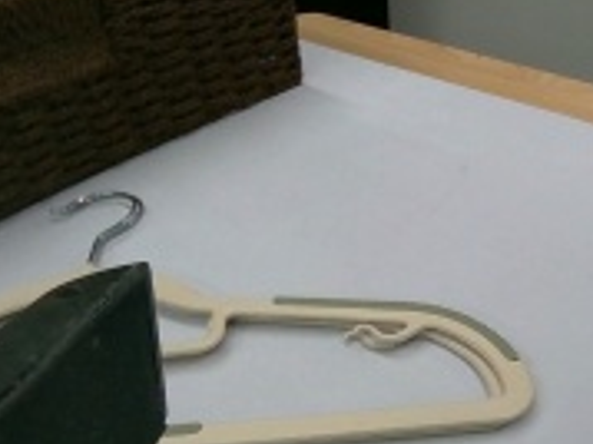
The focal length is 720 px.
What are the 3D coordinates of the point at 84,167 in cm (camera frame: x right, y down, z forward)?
(-13.1, -3.4, 48.8)

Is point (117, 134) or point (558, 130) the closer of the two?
point (558, 130)

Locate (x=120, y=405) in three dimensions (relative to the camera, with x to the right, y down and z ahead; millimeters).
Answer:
(-19, 21, 86)

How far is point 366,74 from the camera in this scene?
0.58 meters

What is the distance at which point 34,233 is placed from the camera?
454 mm

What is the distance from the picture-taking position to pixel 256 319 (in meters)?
0.35

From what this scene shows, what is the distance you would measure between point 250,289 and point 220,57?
207 mm

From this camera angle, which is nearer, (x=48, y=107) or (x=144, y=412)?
(x=144, y=412)

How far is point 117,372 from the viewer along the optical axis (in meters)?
0.09

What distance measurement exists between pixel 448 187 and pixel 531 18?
1.28 m

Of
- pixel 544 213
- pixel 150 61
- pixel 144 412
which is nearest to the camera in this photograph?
pixel 144 412

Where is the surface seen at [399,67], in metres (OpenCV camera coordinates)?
(0.083, -0.123, 0.576)

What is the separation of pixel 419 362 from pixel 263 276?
105 mm

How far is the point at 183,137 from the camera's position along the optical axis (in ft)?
1.73

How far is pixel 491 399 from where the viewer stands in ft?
0.93

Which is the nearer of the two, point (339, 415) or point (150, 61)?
point (339, 415)

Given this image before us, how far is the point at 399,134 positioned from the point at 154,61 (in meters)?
0.17

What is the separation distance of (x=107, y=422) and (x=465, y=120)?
438 mm

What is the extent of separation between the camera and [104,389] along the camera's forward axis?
8.3cm

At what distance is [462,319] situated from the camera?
32.6 cm

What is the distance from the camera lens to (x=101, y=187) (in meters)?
0.49

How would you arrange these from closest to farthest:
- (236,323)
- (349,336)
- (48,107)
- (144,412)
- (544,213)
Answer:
1. (144,412)
2. (349,336)
3. (236,323)
4. (544,213)
5. (48,107)

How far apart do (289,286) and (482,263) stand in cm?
9.9
